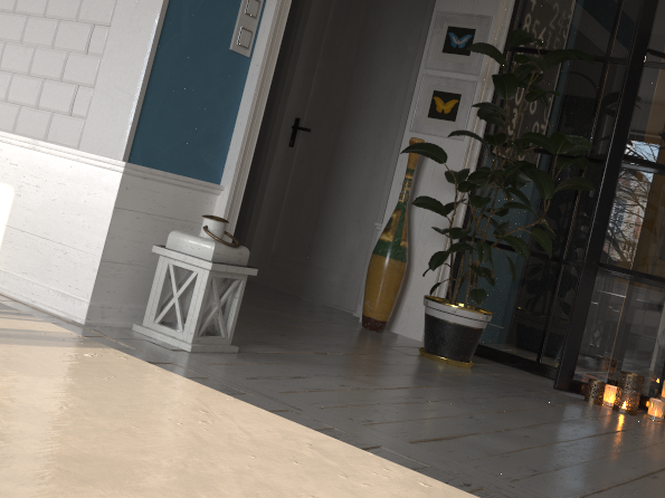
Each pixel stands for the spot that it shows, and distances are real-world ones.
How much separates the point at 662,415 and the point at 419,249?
5.34 feet

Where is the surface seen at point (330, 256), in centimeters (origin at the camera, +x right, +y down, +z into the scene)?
(-2, 4, 657)

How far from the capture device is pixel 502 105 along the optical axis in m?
5.80

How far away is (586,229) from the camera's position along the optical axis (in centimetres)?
548

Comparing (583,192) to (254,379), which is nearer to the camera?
(254,379)

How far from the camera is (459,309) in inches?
195

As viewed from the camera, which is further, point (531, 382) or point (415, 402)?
point (531, 382)

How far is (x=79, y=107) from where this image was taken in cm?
364

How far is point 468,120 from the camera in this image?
5.73 metres

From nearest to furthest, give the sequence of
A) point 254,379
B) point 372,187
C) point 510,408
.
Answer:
point 254,379
point 510,408
point 372,187

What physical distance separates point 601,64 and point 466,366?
1.87m

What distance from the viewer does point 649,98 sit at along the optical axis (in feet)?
16.4

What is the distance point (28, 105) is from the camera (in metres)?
3.79

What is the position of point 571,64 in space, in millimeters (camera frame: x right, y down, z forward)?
(1360, -1051, 5597)

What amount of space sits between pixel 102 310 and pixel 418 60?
3.34 meters

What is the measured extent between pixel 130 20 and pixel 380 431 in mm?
1719

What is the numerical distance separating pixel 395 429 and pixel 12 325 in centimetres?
268

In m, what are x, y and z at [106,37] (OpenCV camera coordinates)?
(-0.84, -0.79, 3.60)

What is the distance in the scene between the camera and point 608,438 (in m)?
4.00

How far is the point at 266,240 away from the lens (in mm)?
6837

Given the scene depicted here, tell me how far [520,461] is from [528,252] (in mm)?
2011

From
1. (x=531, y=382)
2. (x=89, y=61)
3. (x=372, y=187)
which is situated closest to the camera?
(x=89, y=61)

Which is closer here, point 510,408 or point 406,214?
point 510,408
